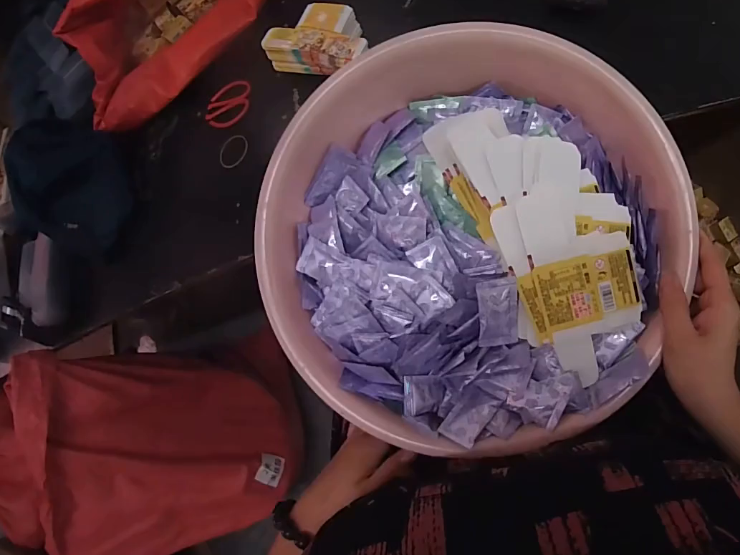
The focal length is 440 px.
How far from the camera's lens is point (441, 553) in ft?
0.649

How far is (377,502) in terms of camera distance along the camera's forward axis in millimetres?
269

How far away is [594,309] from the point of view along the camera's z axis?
0.298m

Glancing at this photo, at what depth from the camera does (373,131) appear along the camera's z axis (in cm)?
40.4

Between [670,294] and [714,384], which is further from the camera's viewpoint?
[670,294]

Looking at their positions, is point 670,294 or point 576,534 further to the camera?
point 670,294

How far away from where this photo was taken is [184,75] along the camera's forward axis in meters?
0.591

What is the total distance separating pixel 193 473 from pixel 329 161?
2.255 ft

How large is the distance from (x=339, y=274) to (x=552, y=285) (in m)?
0.176

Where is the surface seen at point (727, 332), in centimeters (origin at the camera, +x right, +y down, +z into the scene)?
(25.1, 4.4, 23.7)

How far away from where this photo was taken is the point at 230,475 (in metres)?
0.801

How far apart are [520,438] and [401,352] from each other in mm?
114

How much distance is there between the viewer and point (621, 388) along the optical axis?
0.925 feet

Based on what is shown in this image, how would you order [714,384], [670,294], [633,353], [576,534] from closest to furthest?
[576,534] → [714,384] → [670,294] → [633,353]

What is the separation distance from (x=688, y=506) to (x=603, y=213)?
22.5 centimetres

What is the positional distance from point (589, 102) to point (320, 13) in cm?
36.9

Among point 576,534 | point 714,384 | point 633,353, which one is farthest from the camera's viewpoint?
point 633,353

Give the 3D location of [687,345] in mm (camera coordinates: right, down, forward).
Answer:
(221, 52, 252)

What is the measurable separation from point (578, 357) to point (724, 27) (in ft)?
1.660

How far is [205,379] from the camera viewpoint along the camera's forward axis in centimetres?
82.1

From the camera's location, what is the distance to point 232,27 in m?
0.572

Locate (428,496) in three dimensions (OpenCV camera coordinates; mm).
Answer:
(28, 133, 245)
